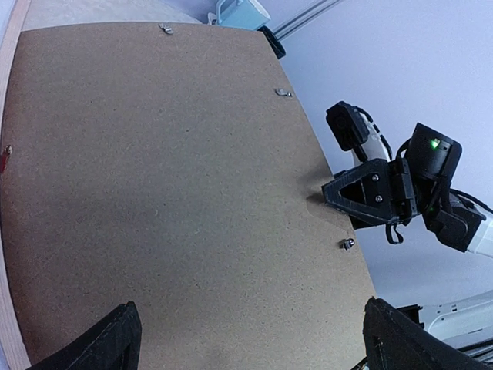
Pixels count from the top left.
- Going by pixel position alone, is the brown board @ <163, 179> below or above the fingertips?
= above
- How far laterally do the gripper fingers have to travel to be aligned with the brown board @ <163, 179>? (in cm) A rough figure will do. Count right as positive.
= -6
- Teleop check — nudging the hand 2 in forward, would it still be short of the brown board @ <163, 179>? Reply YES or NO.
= YES
